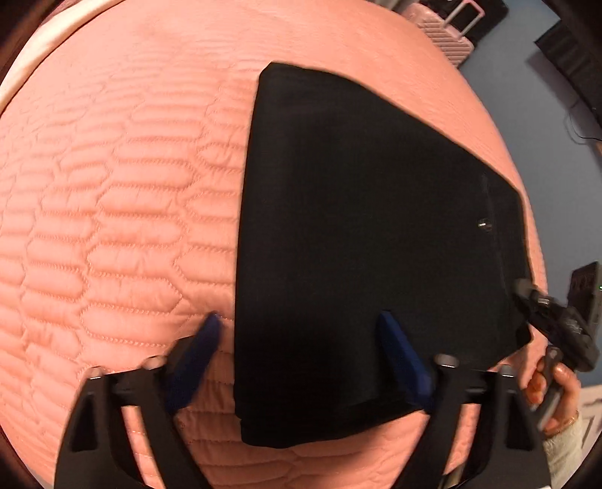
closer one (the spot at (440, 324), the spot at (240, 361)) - The spot at (240, 361)
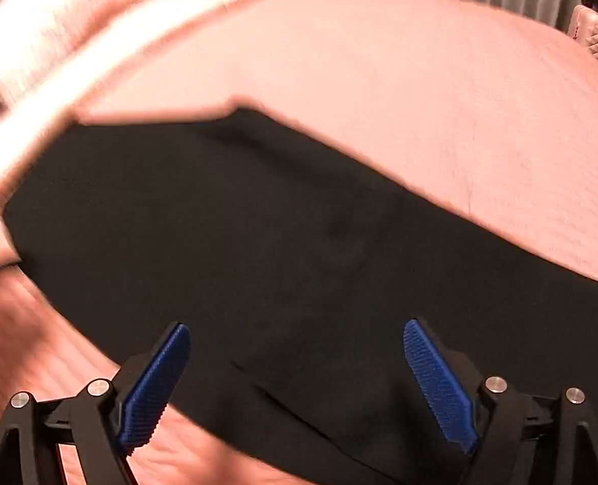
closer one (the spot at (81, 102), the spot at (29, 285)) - The spot at (29, 285)
